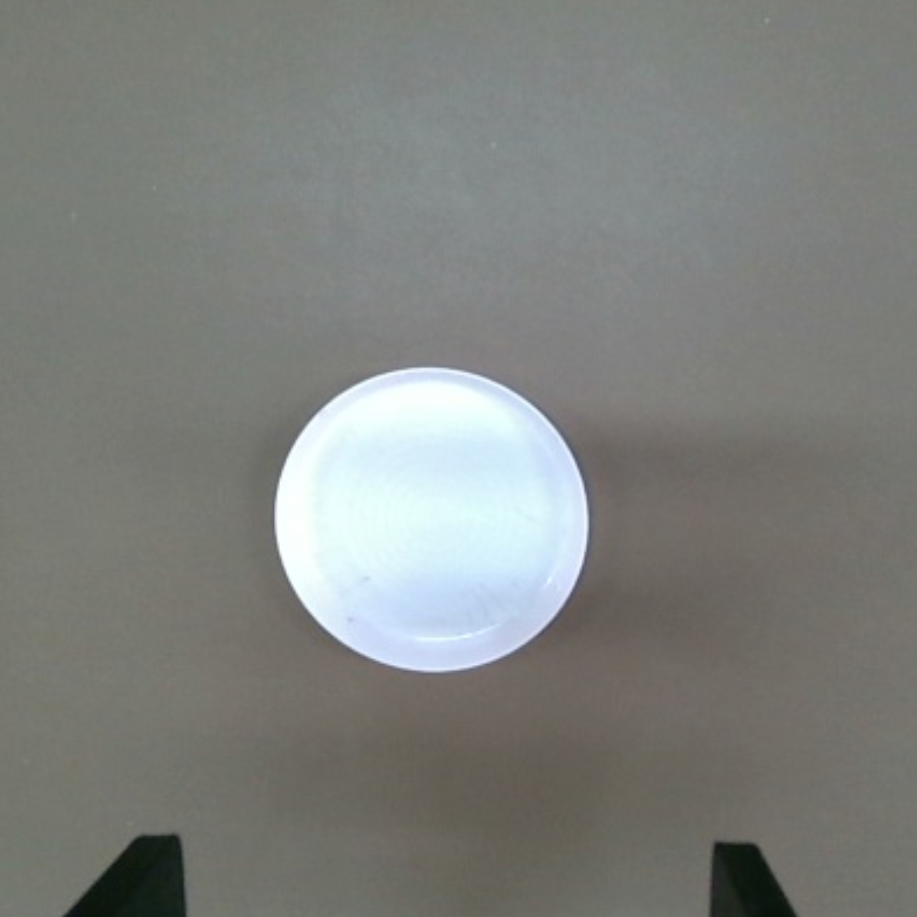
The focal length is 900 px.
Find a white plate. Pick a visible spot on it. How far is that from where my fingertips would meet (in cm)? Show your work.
Where the fingertips would meet: pixel (456, 864), depth ≈ 16.4 cm
White plate: pixel (429, 487), depth ≈ 54.0 cm
Ahead = object depth − fingertip depth = 54.0 − 16.4 = 37.6 cm
Right of the fingertips ≈ -4.1 cm
Down from the fingertips ≈ -8.9 cm
Straight-line distance = √(ahead² + right² + down²) = √(37.6² + (-4.1)² + (-8.9)²) = 38.9 cm
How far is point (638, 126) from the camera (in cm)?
49.5
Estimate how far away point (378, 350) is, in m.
0.53
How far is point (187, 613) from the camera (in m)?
0.57
